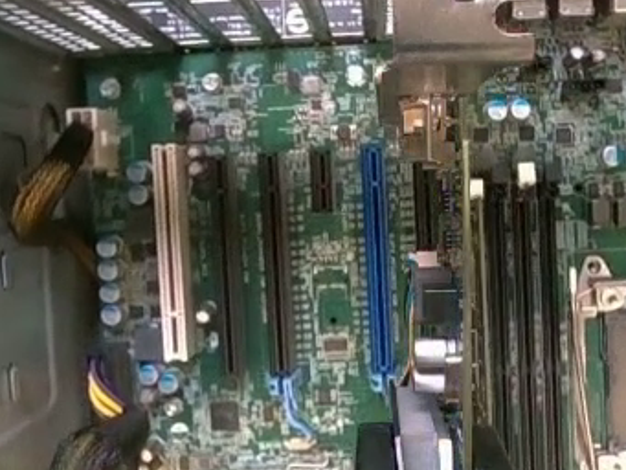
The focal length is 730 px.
1. Depth of the gpu at (447, 362) from the viewer?
a: 14.1 cm b: 30.7 cm
a
2. Distance, the surface at (586, 248) to the gpu at (447, 362)?
a: 16.9 cm b: 10.6 cm
a
3. How far is the surface at (520, 257) from the surface at (535, 325)?
a: 1.6 cm b: 0.5 cm c: 2.9 cm d: 0.9 cm
c
4. Tell me the distance between the camera and the surface at (89, 386).
a: 30.3 cm b: 58.4 cm
a
5. Distance from the surface at (369, 300) to the surface at (158, 129)?
a: 6.0 cm b: 11.1 cm c: 20.4 cm d: 3.3 cm
b
6. Find the depth of the surface at (520, 257).
a: 28.4 cm b: 20.0 cm c: 14.1 cm
a
7. Looking at this photo, what's the depth of the surface at (369, 300)?
a: 15.2 cm b: 28.9 cm
b
